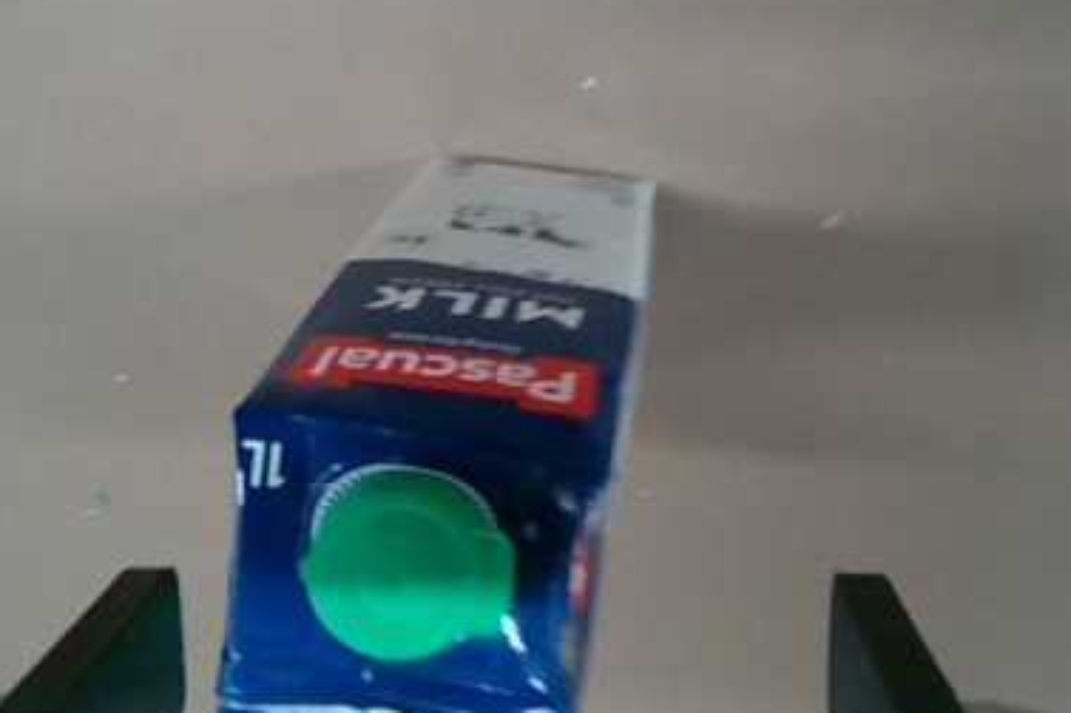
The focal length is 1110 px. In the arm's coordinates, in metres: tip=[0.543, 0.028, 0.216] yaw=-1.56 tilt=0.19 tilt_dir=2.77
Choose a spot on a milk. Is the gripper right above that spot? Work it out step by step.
Milk: at (430, 509)
Where the gripper would land: (522, 555)
Error right in the picture ~ -0.015 m
Error up in the picture ~ 0.008 m
Picture right, in the arm's axes = (cos(yaw), sin(yaw)) = (cos(-1.56), sin(-1.56)) = (0.011, -1.000)
Picture up, in the arm's axes = (-sin(yaw), cos(yaw)) = (1.000, 0.011)
Move = error right * picture right + error up * picture up = -0.015 * (0.011, -1.000) + 0.008 * (1.000, 0.011) = (0.008, 0.015) m
Target = tip + move = (0.543, 0.028) + (0.008, 0.015) = (0.551, 0.043) m
Length of the move = sqrt(0.008**2 + 0.015**2) = 0.017 m
Lined up (within 0.02 m)? 0.017 < 0.02, so yes
